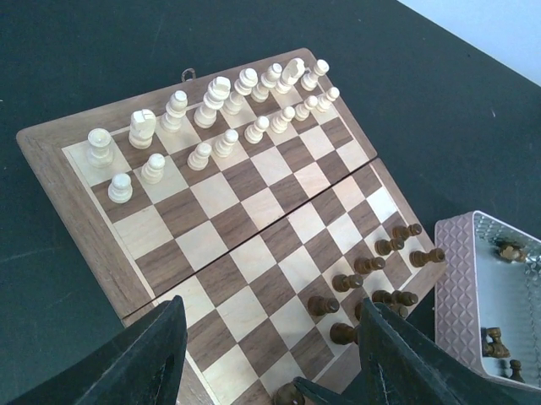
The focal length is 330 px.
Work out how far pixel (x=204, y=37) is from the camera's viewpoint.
About 0.338 meters
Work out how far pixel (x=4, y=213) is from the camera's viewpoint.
About 0.220 meters
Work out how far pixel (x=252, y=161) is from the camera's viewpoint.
About 0.289 meters
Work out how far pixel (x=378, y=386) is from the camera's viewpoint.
About 0.080 meters
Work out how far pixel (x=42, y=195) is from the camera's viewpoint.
About 0.233 meters
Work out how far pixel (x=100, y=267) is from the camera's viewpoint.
About 0.213 meters
